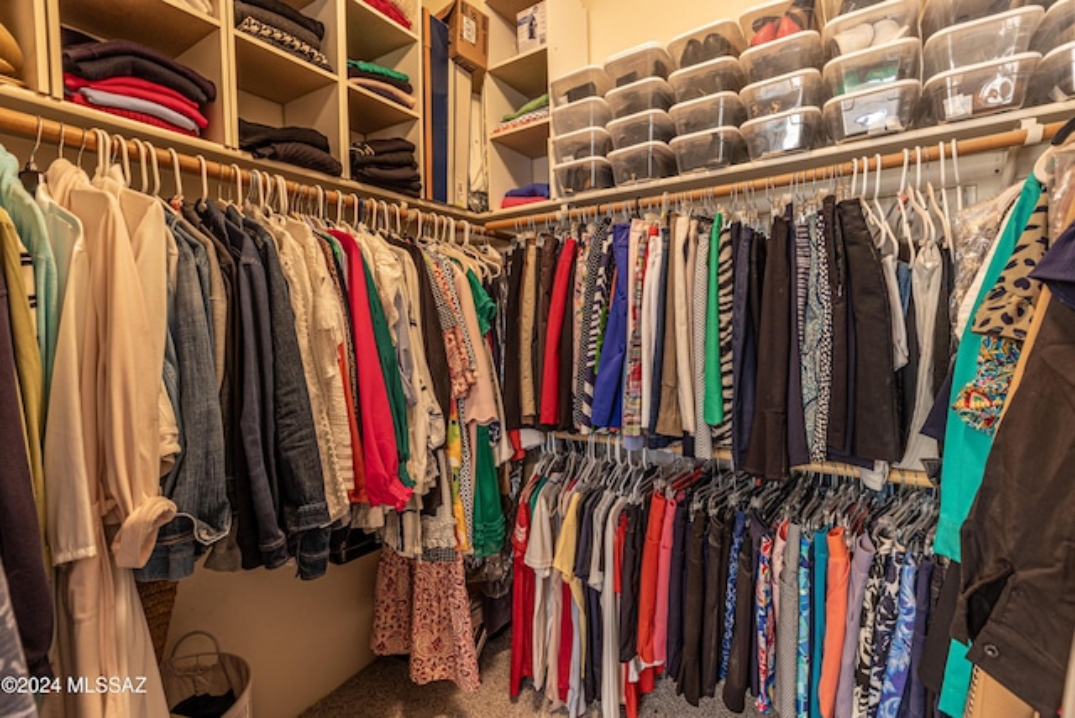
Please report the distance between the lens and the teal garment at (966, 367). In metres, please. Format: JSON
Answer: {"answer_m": 0.776}
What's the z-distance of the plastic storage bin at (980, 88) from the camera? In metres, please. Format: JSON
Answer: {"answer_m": 1.017}
